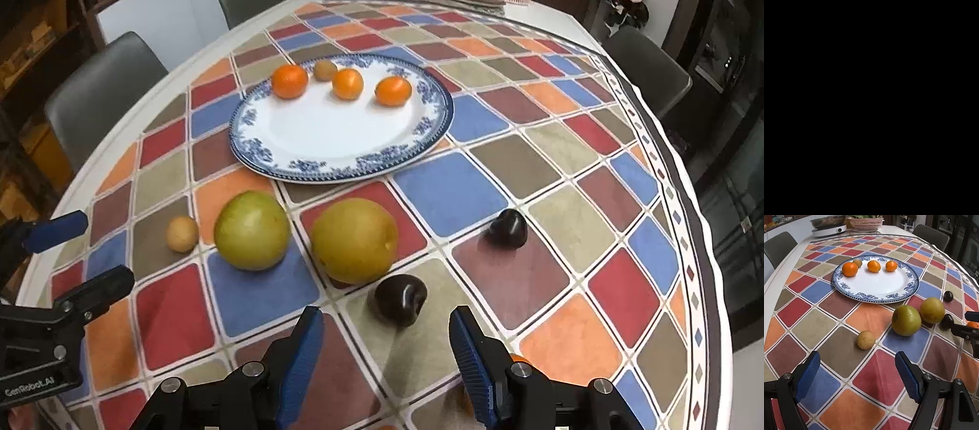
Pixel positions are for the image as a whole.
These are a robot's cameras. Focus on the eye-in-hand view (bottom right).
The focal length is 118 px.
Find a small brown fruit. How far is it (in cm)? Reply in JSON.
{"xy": [858, 263], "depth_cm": 29.6}
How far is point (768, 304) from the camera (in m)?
0.256
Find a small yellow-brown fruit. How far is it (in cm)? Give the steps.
Location: (866, 339)
Opposite edges: (861, 349), (870, 330)
Span in pixels = sqrt((870 - 861)**2 + (349 - 330)**2) = 21 px
True span ~ 3.0 cm
Depth = focal length * true span / span in pixels = 118 * 3.0 / 21 = 16.9 cm
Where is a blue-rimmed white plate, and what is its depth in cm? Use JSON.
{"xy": [878, 287], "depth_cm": 25.2}
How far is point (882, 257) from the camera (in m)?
0.326
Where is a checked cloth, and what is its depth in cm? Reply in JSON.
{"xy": [874, 375], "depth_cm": 15.3}
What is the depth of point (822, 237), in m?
0.600
